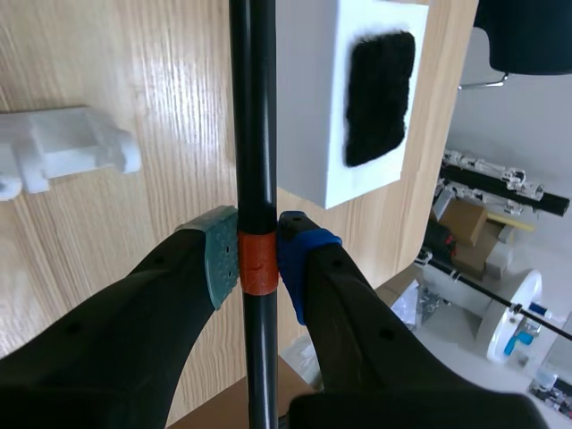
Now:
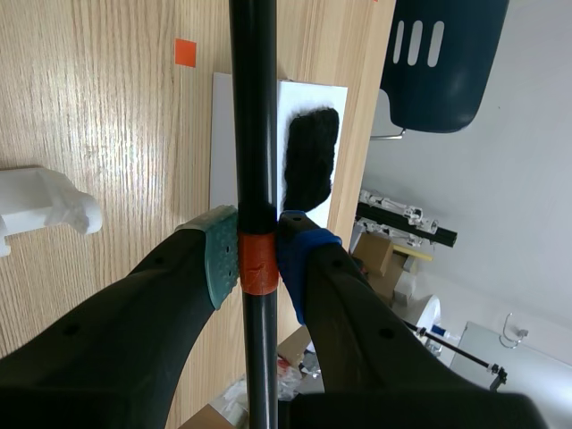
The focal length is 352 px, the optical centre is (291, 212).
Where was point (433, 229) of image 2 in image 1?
[538, 194]
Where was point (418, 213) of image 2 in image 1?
[520, 176]
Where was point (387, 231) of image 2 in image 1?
[480, 196]
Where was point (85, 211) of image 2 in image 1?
[121, 148]
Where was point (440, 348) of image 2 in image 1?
[538, 328]
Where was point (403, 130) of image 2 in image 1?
[505, 76]
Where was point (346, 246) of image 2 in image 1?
[427, 207]
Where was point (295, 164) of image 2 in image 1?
[359, 101]
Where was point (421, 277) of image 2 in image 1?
[519, 249]
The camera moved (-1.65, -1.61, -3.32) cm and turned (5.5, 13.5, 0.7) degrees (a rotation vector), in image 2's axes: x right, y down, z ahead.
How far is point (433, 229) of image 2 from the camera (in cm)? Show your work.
Same point in image 1: (538, 194)
Lens distortion: small
Without the rotation = (538, 194) rotated by (-5.5, -13.5, -0.7) degrees = (430, 226)
Disparity in x = 430 − 433 = -3 px, too small to triangulate
Depth ≈ 175.6 cm
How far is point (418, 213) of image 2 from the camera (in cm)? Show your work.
Same point in image 1: (520, 176)
Lens distortion: small
Without the rotation = (520, 176) rotated by (-5.5, -13.5, -0.7) degrees = (415, 210)
Disparity in x = 415 − 418 = -3 px, too small to triangulate
Depth ≈ 174.2 cm
